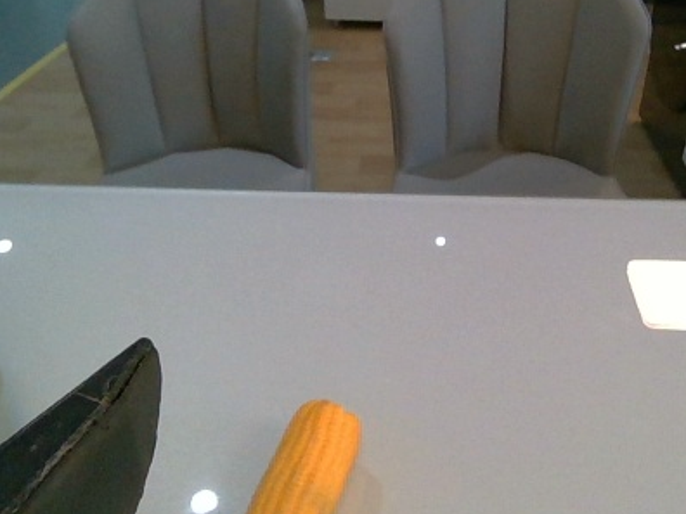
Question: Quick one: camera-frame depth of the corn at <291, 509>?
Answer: 16.6 inches from the camera.

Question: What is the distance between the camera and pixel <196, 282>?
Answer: 27.5 inches or so.

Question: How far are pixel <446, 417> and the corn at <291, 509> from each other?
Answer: Approximately 6.2 inches.

